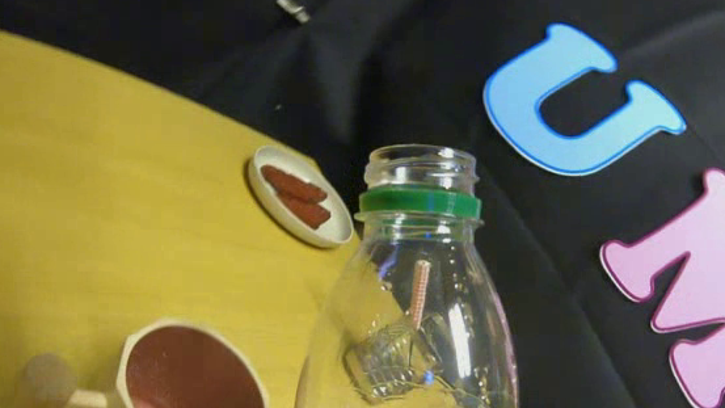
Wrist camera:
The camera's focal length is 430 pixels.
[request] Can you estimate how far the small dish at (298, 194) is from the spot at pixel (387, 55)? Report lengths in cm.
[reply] 47.5 centimeters
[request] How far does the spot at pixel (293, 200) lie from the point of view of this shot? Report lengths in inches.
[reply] 26.4 inches
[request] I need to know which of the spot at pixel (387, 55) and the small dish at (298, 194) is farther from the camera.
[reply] the spot at pixel (387, 55)
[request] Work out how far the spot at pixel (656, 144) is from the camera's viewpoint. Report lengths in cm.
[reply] 60.2 centimeters
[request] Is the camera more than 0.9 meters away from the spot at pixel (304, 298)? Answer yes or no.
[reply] no
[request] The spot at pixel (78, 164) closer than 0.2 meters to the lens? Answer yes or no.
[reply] no
